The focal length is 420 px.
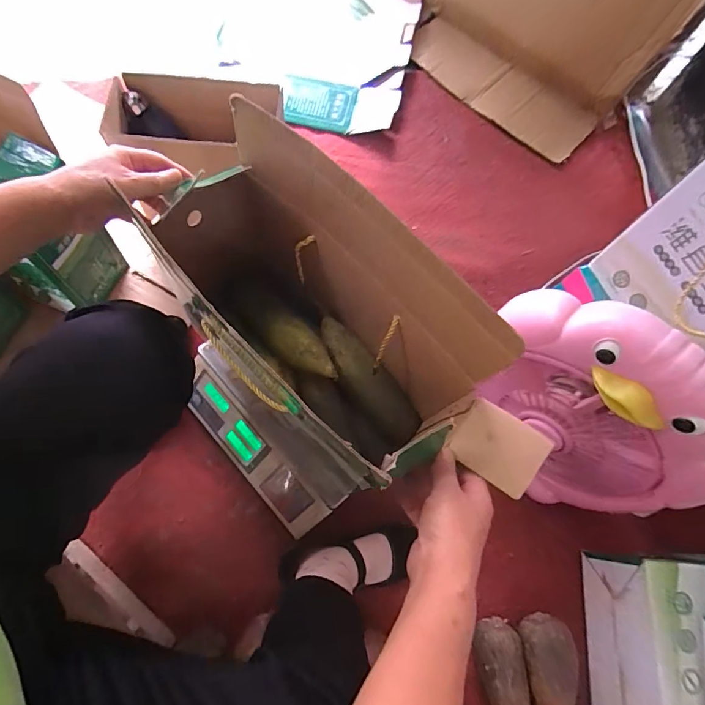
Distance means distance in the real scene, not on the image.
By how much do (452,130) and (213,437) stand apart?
0.891 meters

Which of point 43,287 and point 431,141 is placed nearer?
point 43,287

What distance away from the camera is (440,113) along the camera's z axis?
1.064 m

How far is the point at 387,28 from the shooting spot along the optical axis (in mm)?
1118

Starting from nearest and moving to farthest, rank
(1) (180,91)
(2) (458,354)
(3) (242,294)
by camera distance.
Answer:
(2) (458,354) → (3) (242,294) → (1) (180,91)

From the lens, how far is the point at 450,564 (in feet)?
0.979

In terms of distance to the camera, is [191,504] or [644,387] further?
[191,504]

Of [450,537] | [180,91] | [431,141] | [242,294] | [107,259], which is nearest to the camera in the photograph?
[450,537]

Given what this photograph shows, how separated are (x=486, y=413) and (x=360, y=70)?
41.40 inches

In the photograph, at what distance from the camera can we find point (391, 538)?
646mm

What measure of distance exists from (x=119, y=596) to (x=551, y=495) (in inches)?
28.28

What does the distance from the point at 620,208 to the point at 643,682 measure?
0.905m

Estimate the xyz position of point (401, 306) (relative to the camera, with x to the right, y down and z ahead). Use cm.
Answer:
(4.6, -4.4, 43.9)

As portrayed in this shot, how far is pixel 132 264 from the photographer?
80.5 centimetres

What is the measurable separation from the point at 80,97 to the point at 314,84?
561 mm

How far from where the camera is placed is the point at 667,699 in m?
0.545

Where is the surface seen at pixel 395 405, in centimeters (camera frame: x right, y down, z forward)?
(5.2, 7.3, 56.0)

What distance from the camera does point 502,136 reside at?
3.536 ft

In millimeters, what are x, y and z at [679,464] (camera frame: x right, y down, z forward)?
(365, 131, 508)

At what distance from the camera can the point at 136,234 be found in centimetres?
73.3

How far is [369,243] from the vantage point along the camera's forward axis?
41.9 centimetres

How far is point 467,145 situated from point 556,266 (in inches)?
14.25

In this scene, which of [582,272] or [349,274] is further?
[582,272]
